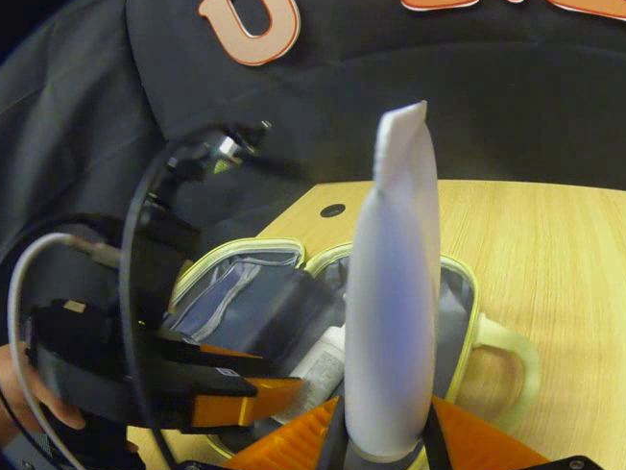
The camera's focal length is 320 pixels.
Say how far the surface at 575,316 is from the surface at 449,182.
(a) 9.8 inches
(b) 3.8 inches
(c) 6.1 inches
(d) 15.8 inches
(d)
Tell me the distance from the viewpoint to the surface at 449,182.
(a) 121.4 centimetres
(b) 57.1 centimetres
(b)
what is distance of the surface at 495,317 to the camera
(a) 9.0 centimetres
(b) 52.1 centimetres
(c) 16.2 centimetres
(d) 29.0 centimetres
(d)
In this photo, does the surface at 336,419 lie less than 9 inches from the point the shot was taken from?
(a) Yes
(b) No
(a)
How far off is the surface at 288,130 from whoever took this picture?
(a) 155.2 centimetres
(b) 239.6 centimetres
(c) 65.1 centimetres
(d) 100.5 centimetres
(c)
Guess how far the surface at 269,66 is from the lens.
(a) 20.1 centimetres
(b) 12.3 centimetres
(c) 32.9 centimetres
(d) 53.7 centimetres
(d)
